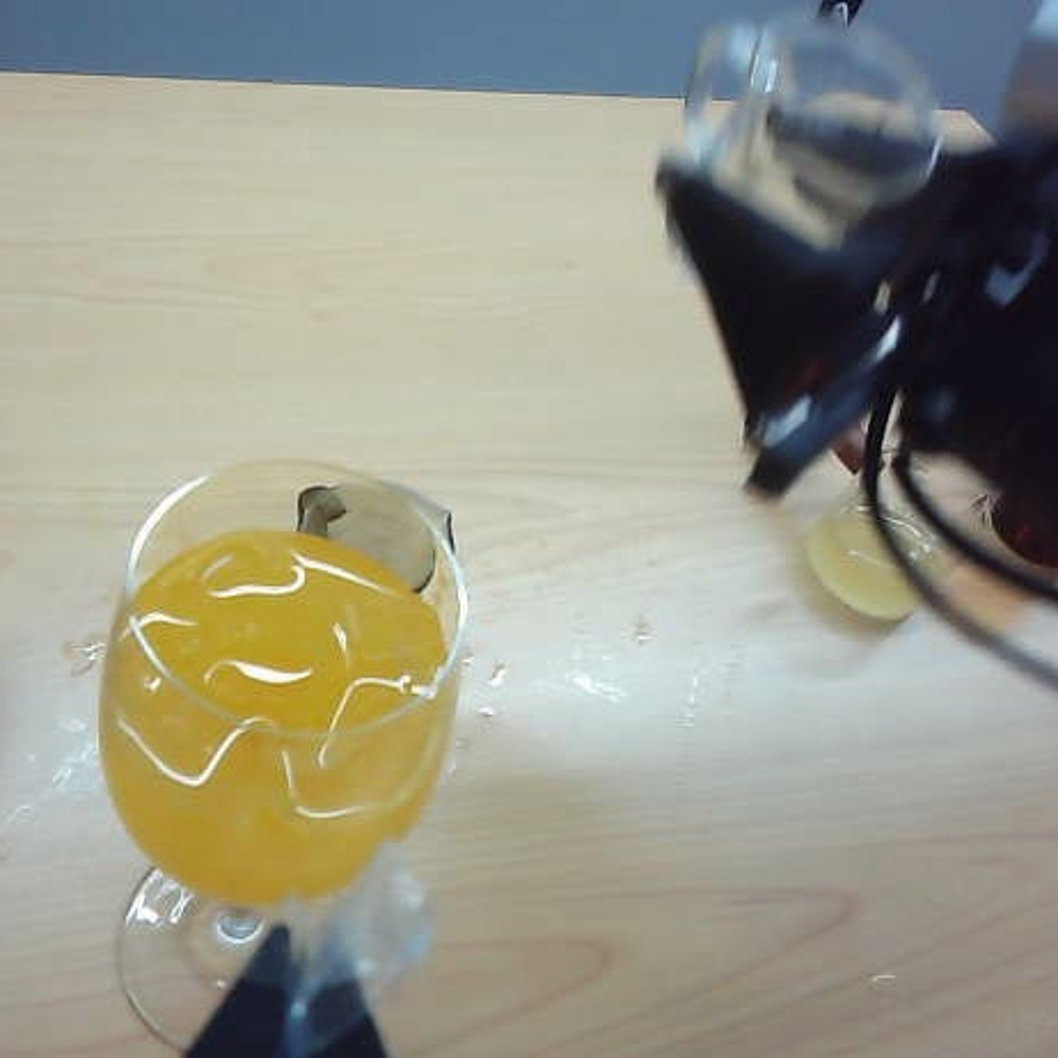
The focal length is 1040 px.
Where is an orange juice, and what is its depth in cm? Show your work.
Pixel: (278, 704)
Opposite edges: (236, 903), (309, 537)
Size in the image = sqrt((309 - 236)^2 + (903 - 537)^2) = 373 px
Actual size: about 8.0 cm
Depth = focal length * actual size / size in the image = 1040 * 8.0 / 373 = 22.3 cm
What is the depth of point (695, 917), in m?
0.38
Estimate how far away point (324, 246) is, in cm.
59.5
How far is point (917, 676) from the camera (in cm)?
47.6
